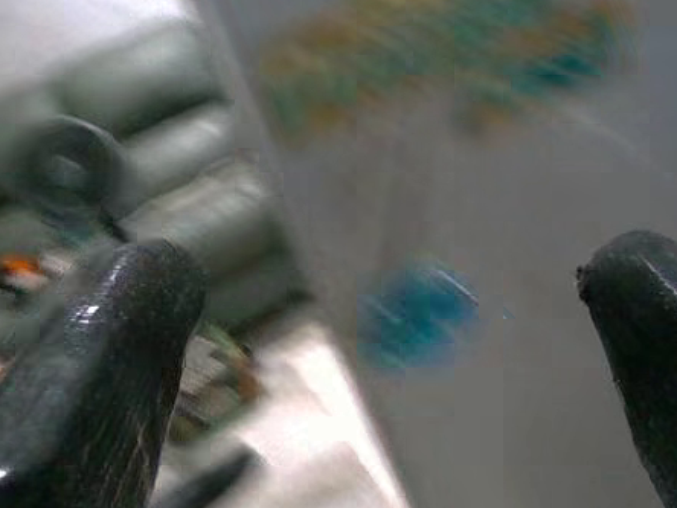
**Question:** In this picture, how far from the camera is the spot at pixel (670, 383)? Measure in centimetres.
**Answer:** 7.6 cm

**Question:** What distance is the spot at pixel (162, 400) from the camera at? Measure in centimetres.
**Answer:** 8.3 cm

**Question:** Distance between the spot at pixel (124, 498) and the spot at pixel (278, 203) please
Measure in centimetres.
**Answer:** 24.7 cm

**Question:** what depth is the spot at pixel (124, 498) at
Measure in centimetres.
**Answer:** 7.3 cm

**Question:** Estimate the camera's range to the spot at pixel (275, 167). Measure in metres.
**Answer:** 0.309 m

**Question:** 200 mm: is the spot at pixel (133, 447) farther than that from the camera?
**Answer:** No

